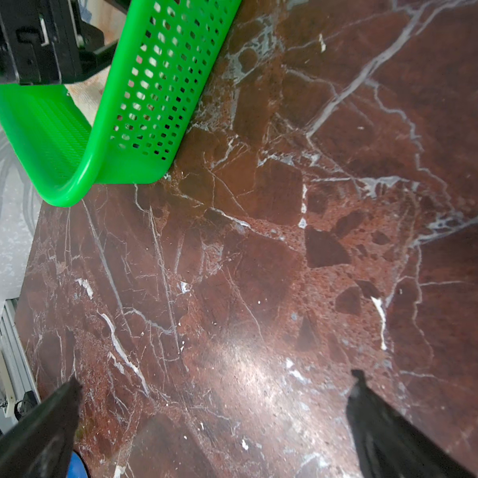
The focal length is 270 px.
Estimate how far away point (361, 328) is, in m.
0.156
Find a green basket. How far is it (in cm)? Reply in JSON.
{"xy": [72, 155], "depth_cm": 27.7}
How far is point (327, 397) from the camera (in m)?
0.166
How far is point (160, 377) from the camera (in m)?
0.264
